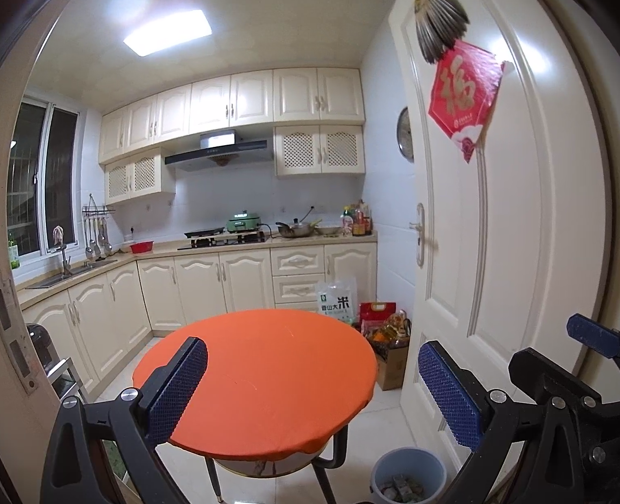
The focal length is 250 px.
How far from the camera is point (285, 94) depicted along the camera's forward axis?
1.919m

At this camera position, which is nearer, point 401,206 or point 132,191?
point 401,206

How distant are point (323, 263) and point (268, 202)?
830 mm

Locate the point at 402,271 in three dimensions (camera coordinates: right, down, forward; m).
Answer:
(0.543, 0.115, 1.455)

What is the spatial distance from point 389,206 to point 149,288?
2.201m

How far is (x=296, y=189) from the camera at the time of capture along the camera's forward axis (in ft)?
7.828

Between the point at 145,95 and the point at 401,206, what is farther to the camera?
the point at 145,95

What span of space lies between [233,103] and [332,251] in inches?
61.34

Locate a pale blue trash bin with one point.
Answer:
(408,470)

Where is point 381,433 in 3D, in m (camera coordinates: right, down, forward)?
(0.322, 0.808, 0.919)

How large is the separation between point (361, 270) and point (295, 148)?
1166 mm

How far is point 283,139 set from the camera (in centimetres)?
207.9

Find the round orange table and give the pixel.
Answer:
(266, 371)

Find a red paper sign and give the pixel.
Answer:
(465, 98)

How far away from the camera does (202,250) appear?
2.050 m

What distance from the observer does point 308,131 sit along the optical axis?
206.5 cm

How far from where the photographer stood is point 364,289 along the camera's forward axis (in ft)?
6.636

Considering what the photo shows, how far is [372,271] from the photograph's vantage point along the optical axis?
6.529 ft

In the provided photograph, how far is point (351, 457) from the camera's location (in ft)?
2.648
